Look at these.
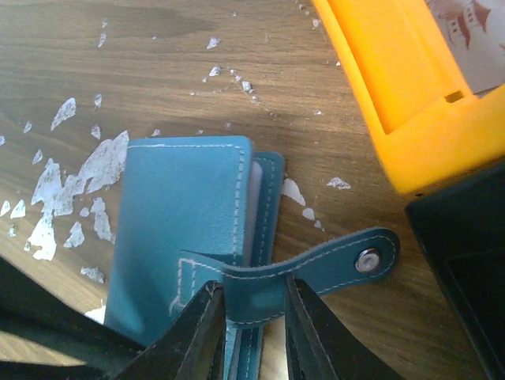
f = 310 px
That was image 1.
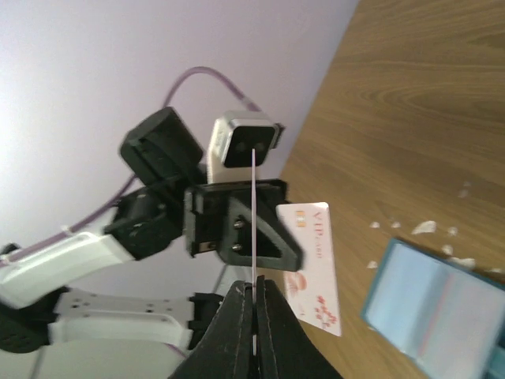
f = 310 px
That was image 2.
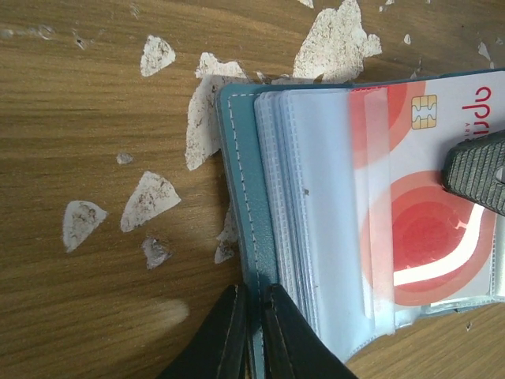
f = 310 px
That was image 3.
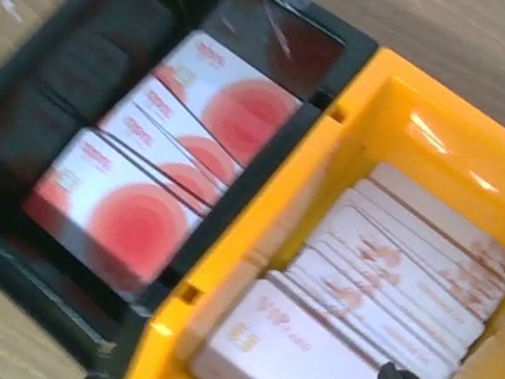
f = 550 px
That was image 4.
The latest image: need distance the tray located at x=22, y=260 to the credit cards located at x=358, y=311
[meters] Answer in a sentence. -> The segment joining the tray located at x=22, y=260 and the credit cards located at x=358, y=311 has a length of 0.153 meters.
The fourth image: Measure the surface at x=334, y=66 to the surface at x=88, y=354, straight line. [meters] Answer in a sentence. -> A straight line from the surface at x=334, y=66 to the surface at x=88, y=354 would be 0.156 meters long.
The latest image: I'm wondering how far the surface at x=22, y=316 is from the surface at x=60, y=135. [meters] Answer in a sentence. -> The Euclidean distance from the surface at x=60, y=135 to the surface at x=22, y=316 measures 0.093 meters.
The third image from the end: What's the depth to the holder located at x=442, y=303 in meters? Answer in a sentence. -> Seen from the camera, the holder located at x=442, y=303 lies at a depth of 0.281 meters.
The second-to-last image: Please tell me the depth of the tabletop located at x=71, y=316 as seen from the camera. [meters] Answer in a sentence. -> The z-distance from the camera to the tabletop located at x=71, y=316 is 0.075 meters.
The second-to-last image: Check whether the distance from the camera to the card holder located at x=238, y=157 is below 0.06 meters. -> no
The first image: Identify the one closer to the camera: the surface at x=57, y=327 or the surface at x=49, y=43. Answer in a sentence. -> From the camera's viewpoint, the closer of the surface at x=57, y=327 and the surface at x=49, y=43 is the surface at x=57, y=327.
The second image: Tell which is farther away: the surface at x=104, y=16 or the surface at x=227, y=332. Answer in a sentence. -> Of the surface at x=104, y=16 and the surface at x=227, y=332, the camera is farther from the surface at x=104, y=16.
